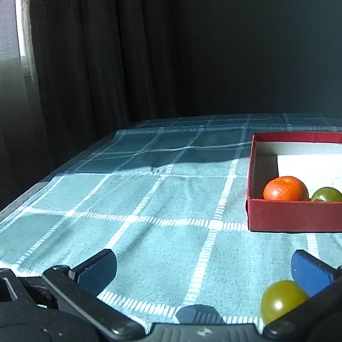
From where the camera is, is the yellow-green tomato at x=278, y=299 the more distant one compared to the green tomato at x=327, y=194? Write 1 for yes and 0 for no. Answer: 0
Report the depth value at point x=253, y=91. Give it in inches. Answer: ~47.1 inches
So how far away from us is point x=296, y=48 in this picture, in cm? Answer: ~99.9 centimetres
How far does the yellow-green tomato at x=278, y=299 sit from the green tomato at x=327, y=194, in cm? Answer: ~12.3 centimetres
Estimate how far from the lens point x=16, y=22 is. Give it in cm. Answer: ~63.1 centimetres
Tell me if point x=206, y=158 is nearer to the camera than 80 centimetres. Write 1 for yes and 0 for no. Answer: 1
